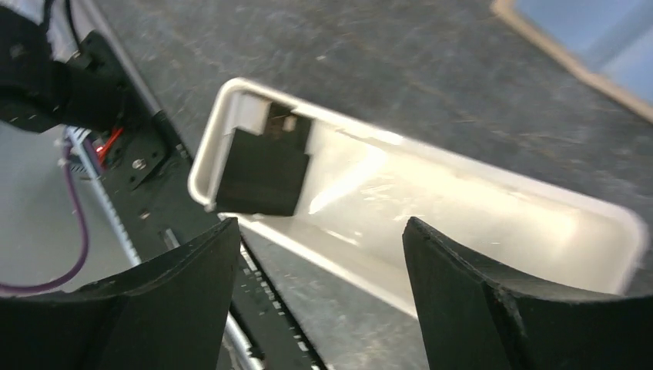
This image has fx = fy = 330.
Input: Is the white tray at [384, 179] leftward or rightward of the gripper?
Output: Right
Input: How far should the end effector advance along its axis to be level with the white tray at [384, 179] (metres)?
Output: 0.088 m
